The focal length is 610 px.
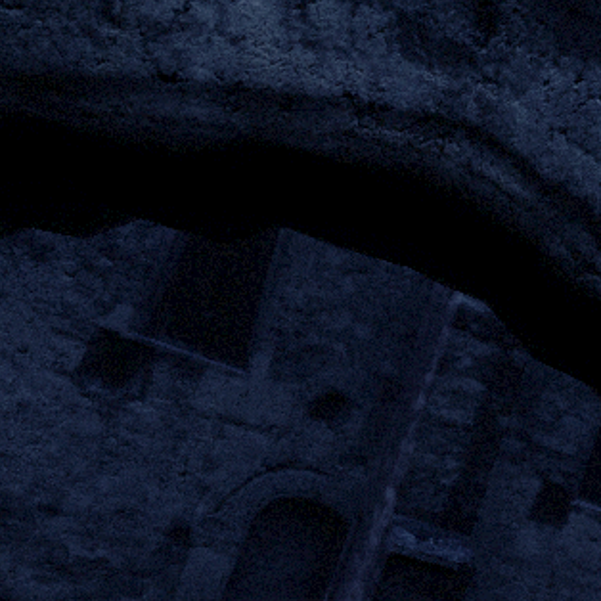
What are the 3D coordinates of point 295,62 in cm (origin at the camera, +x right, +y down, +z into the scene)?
(0, -45, 124)

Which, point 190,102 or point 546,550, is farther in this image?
point 546,550

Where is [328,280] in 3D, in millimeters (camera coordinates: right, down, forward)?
(280, -156, 5487)

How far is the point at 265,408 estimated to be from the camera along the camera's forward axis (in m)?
5.41

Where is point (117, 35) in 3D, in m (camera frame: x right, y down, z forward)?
(-0.32, -0.48, 1.27)

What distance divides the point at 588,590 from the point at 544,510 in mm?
947

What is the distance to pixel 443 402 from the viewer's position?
4.22m

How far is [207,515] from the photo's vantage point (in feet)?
17.5

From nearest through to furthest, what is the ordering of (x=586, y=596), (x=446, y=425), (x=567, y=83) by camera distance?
(x=567, y=83) < (x=446, y=425) < (x=586, y=596)

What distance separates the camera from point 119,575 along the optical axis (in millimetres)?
5305

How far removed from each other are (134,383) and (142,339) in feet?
1.22

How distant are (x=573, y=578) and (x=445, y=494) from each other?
2.39m

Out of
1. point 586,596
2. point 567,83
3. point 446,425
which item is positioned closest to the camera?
point 567,83

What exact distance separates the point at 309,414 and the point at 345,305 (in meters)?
1.02

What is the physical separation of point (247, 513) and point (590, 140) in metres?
4.82

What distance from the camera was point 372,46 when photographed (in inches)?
48.2

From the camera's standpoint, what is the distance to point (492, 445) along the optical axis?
13.8 feet

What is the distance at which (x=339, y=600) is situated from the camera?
474 centimetres

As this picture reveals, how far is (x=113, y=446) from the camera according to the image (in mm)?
5372

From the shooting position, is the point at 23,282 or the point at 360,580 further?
the point at 23,282

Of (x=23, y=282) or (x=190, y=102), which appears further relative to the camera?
(x=23, y=282)

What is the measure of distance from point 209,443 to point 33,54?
4439mm

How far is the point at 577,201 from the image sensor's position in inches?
46.5
